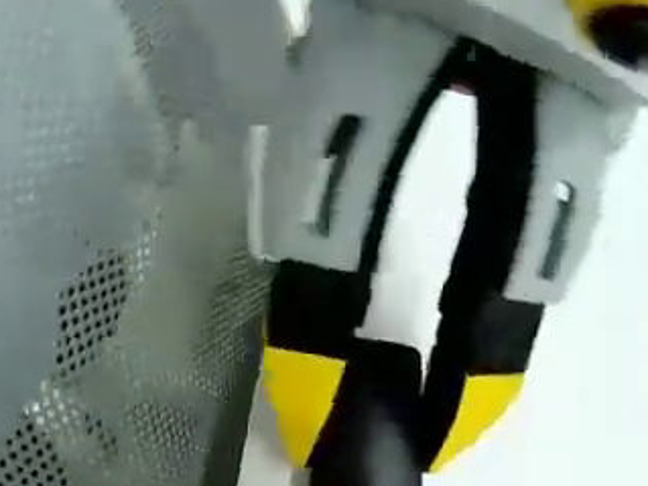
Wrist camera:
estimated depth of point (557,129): 98 mm
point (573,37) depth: 63 mm
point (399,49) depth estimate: 88 mm
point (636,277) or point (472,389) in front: point (472,389)
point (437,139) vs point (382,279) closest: point (382,279)
